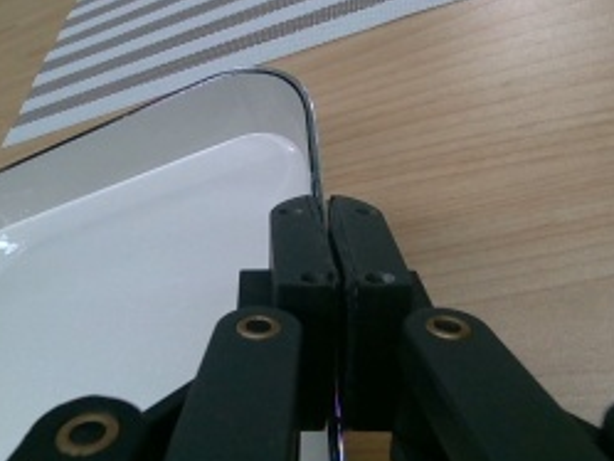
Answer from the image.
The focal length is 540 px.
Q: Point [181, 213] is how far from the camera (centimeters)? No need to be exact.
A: Looks like 18 cm.
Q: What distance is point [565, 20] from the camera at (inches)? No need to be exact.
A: Close to 7 in.
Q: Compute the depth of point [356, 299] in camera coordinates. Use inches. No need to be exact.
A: Looks like 3 in.
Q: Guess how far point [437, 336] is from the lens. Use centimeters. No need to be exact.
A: 7 cm.
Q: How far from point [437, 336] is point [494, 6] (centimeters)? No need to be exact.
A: My estimate is 16 cm.
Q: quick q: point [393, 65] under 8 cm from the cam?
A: no
